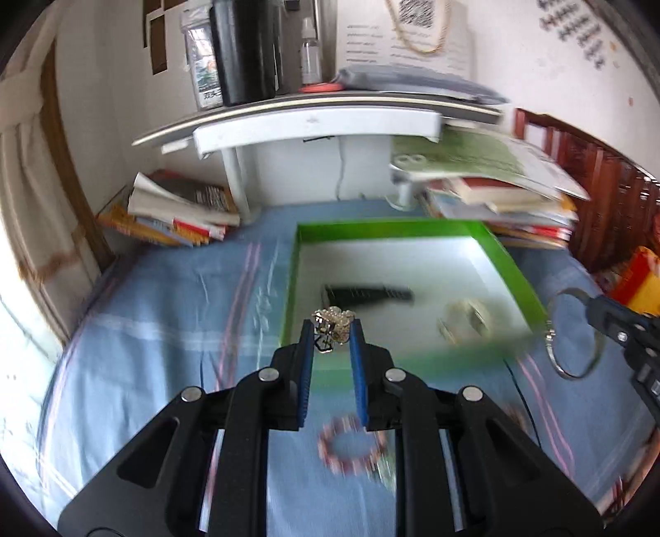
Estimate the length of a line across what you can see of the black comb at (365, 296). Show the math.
True span ≈ 11.4 cm
Opposite edges: (323, 297), (413, 296)
Apparent span = √((413 − 323)² + (297 − 296)²) = 90 px
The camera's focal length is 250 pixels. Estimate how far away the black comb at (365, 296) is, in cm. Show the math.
Depth = focal length × true span ÷ apparent span = 250 × 11.4 ÷ 90 = 31.7 cm
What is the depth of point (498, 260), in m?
0.29
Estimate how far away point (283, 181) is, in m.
0.54
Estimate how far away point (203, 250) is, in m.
0.42
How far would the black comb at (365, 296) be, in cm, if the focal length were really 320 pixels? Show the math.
Depth = focal length × true span ÷ apparent span = 320 × 11.4 ÷ 90 = 40.5 cm
